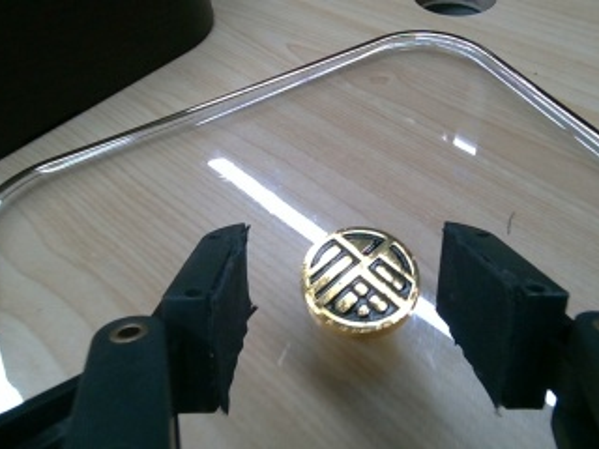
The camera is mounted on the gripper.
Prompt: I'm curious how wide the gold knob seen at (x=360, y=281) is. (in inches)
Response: That'd be about 1.2 in.

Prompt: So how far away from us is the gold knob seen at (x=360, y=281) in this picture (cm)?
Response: The gold knob seen at (x=360, y=281) sits about 11.2 cm away.

